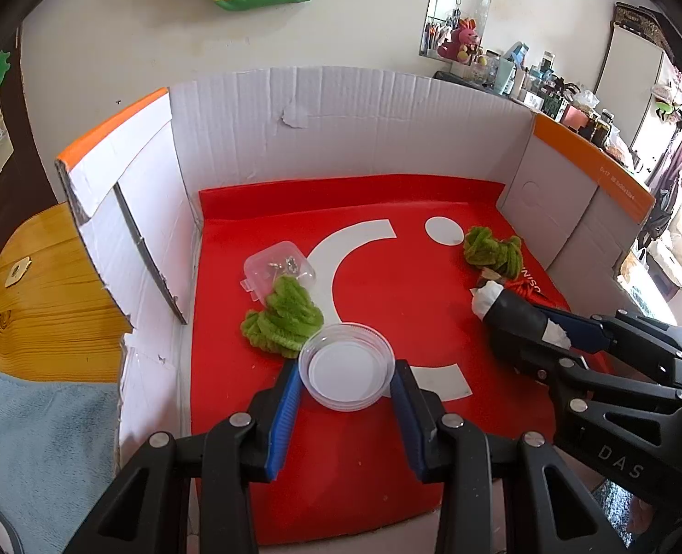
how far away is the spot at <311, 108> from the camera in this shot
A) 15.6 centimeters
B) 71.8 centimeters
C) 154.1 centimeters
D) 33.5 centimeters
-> A
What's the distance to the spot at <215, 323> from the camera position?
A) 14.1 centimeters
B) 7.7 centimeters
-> A
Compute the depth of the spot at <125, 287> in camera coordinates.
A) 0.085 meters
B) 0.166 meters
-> A
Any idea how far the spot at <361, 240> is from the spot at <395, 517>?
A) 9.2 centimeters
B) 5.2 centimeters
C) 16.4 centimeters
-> C
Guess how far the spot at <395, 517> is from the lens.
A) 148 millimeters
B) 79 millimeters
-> B
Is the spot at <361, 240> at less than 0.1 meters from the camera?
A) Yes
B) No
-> B
